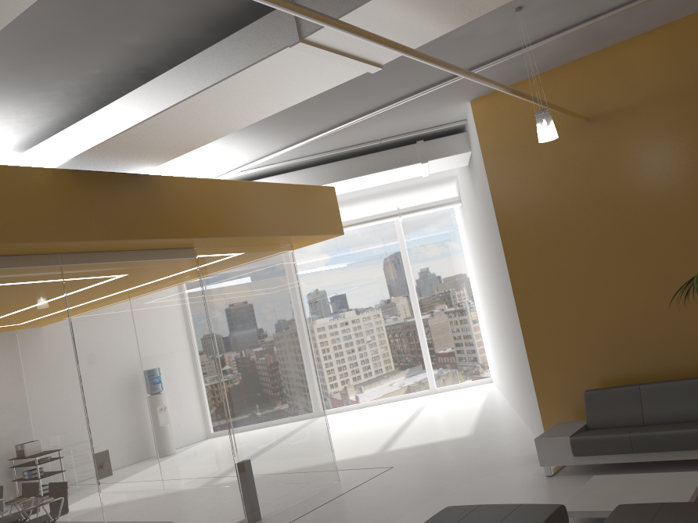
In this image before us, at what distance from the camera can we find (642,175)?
7632 mm

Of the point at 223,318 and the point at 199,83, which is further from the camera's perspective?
the point at 223,318

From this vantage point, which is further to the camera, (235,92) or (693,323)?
(693,323)

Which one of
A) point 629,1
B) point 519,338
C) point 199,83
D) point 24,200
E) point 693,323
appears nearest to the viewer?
point 199,83

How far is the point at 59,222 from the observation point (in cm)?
635

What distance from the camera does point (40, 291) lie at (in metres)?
6.60

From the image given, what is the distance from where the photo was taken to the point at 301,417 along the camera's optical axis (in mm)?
8996

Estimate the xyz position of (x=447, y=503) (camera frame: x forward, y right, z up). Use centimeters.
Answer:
(722, 103, -253)

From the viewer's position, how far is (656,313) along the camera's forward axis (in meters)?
7.61

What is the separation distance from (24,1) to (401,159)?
22.1 ft

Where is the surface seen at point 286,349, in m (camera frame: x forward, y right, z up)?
(9.06, -0.81, -1.15)

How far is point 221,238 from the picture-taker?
7.93 meters

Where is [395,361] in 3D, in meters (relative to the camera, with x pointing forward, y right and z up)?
(16.73, 1.13, -2.42)

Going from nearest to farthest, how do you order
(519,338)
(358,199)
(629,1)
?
(629,1) → (519,338) → (358,199)

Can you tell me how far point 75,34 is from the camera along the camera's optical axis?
510 cm

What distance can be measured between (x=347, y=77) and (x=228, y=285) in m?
3.65

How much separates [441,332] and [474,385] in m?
1.46

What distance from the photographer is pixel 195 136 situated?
256 inches

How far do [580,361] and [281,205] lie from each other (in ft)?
13.5

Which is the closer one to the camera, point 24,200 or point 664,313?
point 24,200

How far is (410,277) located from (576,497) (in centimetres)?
1091

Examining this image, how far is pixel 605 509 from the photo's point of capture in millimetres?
5557

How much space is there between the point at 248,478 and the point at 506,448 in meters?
3.44
